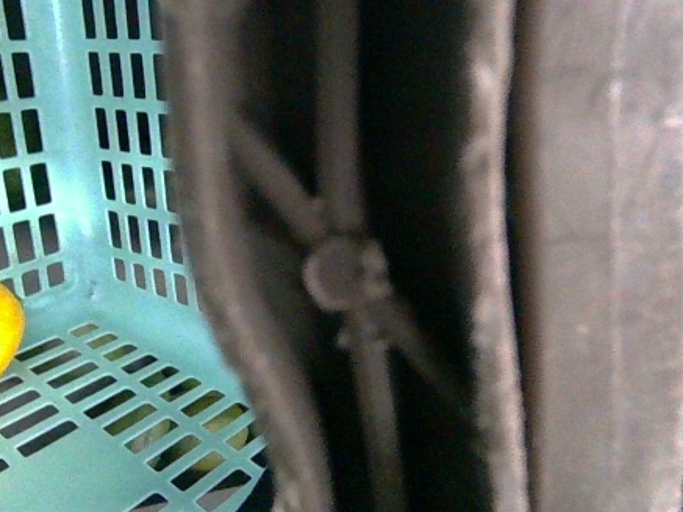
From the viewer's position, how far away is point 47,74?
0.304 meters

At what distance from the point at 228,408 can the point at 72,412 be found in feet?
0.230

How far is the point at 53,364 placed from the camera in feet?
1.018

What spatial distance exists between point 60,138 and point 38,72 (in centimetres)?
3.3

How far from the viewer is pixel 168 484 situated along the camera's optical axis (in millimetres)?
241

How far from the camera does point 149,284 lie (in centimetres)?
33.1

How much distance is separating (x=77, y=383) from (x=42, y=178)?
10.5 centimetres

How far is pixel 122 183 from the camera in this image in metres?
0.320

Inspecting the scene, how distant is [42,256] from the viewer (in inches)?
12.83

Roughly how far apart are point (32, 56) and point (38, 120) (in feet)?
0.102

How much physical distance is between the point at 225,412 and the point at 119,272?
0.110 meters

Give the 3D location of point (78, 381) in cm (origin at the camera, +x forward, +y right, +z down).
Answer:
(30.1, -12.6, 6.0)

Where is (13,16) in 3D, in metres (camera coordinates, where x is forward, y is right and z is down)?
(0.285, -0.152, -0.111)

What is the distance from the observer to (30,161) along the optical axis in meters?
0.311

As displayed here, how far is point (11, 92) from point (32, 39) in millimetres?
27

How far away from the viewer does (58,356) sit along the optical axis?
0.315 meters

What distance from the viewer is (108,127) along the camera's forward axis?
313mm

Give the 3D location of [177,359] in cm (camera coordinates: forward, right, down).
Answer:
(32.1, -8.4, 5.3)
